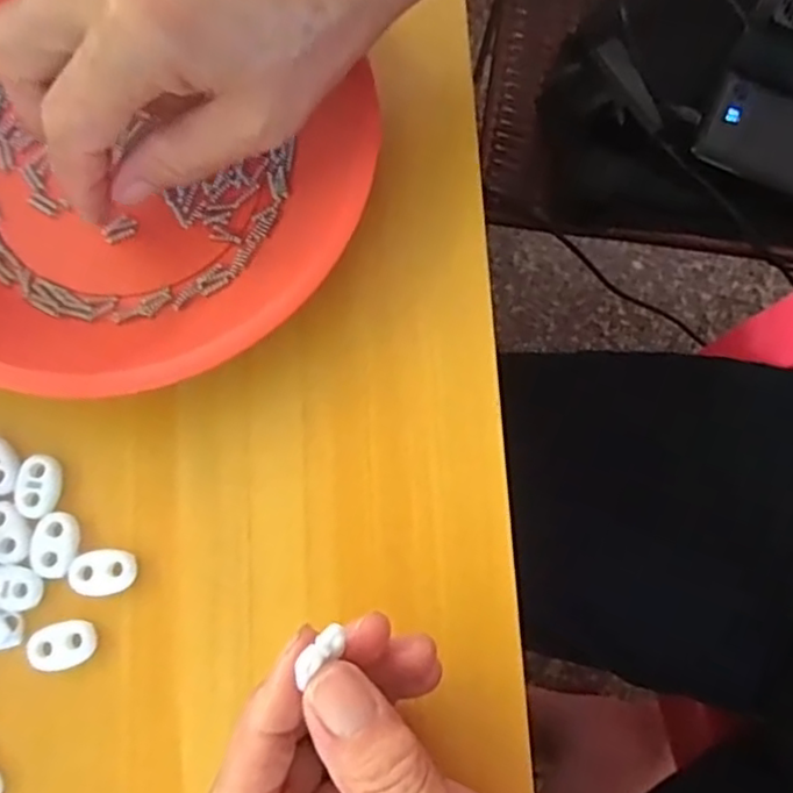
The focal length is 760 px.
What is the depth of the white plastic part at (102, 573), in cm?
26.2
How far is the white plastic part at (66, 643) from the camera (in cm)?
25.8
